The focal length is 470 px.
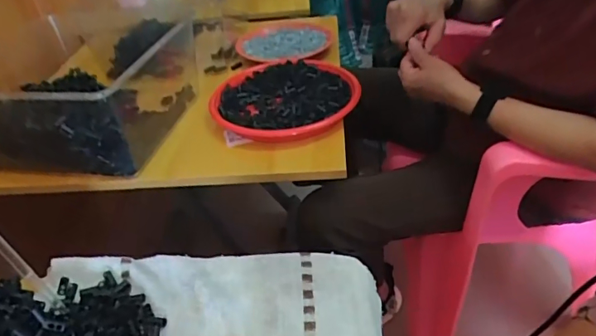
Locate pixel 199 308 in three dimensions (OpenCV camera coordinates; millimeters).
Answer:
(-96, 137, 459)

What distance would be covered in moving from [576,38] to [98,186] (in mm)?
675

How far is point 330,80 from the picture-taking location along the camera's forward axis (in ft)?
2.537

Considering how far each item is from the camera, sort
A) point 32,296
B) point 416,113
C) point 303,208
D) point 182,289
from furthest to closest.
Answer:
1. point 416,113
2. point 303,208
3. point 182,289
4. point 32,296

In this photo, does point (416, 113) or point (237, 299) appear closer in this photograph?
point (237, 299)

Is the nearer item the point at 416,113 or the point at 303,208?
the point at 303,208

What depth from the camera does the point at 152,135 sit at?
666 mm

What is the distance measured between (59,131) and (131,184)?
0.114m

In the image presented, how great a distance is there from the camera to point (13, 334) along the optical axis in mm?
398

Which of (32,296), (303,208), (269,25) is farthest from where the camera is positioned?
(269,25)

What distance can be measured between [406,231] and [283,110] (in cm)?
25.9

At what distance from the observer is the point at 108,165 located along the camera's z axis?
0.639m

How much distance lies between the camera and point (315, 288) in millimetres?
475

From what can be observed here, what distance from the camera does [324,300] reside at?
463 mm

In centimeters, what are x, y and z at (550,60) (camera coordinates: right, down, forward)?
(34.8, -14.9, 64.8)

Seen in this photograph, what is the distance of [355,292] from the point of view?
0.468 metres

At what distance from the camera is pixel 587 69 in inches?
23.38

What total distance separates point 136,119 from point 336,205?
0.987 feet

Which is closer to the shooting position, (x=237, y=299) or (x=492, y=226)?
(x=237, y=299)

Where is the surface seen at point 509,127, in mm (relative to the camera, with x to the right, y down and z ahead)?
(283, -54, 627)

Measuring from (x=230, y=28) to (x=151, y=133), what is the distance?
0.490 m

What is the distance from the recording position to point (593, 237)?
2.575 ft

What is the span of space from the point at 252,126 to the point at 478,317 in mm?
666
